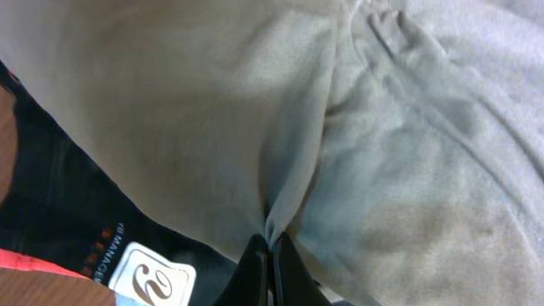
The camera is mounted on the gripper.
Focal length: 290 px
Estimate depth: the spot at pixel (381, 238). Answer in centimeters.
About 13.2 cm.
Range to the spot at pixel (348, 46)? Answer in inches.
About 6.0 in.
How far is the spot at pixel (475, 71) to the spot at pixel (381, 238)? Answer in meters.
About 0.107 m.
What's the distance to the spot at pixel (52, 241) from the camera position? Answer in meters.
About 0.130 m.
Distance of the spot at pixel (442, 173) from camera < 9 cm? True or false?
False.
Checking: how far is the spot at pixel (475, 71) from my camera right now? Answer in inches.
About 6.2 in.
